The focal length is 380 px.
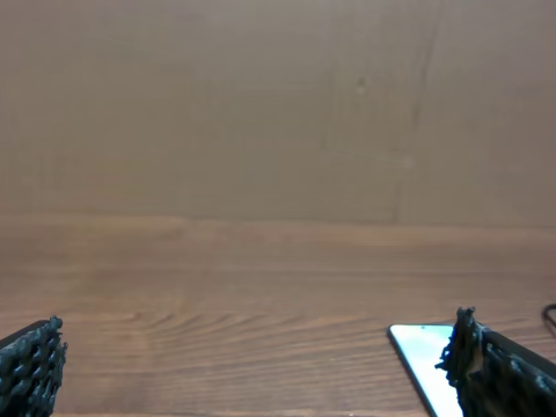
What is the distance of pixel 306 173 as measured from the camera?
2.071ft

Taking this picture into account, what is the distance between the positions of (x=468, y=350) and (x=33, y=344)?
0.097m

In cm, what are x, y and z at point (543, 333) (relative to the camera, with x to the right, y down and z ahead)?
(29.0, 13.7, 43.6)

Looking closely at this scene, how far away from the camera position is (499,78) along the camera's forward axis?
61.7 centimetres

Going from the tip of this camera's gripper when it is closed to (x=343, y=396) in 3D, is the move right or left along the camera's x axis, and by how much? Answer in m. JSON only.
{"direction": "right", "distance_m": 0.064}

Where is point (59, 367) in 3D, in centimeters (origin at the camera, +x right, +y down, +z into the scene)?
(-5.4, 4.0, 8.9)

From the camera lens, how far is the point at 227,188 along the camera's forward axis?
0.622 metres

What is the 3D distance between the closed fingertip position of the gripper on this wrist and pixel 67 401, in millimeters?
277

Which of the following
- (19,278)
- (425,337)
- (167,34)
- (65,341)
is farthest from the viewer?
(167,34)

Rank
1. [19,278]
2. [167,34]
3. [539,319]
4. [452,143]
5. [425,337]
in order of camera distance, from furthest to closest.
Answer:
[452,143], [167,34], [539,319], [19,278], [425,337]

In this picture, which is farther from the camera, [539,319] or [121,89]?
[121,89]

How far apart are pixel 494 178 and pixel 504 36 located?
229 millimetres

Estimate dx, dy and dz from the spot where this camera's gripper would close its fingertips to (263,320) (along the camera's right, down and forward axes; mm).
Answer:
(-7, 87, 311)

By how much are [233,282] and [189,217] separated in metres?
0.205

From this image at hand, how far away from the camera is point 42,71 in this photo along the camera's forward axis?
0.516 meters

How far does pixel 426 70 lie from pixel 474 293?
0.336 meters

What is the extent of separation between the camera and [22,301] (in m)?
0.387

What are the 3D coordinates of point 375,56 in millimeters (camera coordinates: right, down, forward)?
(145, -228, 578)

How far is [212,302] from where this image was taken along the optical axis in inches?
16.68

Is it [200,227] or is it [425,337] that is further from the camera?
[200,227]

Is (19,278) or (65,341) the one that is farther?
(19,278)

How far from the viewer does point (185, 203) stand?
24.44 inches

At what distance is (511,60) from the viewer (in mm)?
610

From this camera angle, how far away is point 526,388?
2.86 inches

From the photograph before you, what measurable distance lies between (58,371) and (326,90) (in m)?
0.559

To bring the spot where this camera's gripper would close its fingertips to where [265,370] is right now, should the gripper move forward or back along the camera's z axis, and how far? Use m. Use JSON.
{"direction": "forward", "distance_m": 0.247}

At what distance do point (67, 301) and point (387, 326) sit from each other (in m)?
0.352
